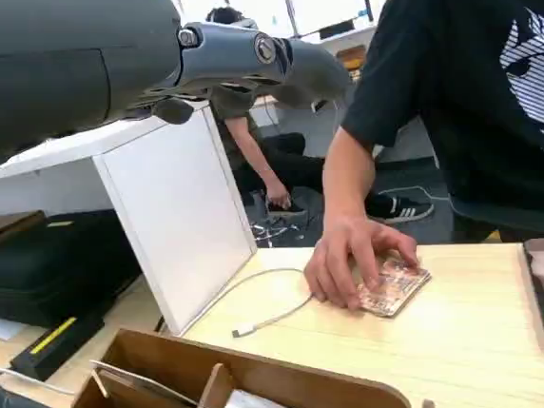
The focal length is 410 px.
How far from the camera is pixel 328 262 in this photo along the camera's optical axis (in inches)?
17.92

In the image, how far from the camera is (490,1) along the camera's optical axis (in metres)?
0.544

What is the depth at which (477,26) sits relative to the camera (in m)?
0.560

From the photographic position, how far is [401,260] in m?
0.492

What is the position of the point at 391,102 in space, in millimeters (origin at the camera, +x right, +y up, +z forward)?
(167, 144, 603)

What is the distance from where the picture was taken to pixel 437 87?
0.623m

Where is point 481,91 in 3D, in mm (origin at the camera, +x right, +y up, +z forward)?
(285, 154, 591)

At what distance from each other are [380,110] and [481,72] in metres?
0.136

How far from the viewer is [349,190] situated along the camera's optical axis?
55.2 centimetres

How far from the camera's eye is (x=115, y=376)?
24.5cm

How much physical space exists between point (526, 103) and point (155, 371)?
57.0 centimetres

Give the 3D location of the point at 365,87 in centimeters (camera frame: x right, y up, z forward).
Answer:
(13.4, 17.0, 61.5)

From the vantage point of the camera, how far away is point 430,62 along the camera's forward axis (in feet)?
1.978

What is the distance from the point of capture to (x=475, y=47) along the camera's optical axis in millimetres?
572

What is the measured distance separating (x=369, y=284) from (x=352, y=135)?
0.242 metres
